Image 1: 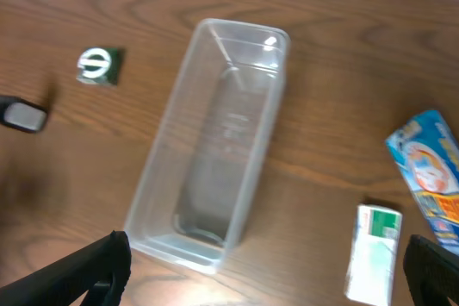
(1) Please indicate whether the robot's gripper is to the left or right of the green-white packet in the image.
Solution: Left.
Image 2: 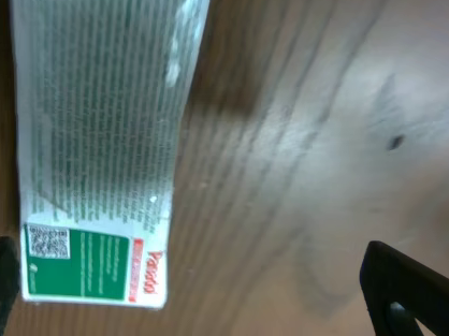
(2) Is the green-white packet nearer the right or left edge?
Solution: Left.
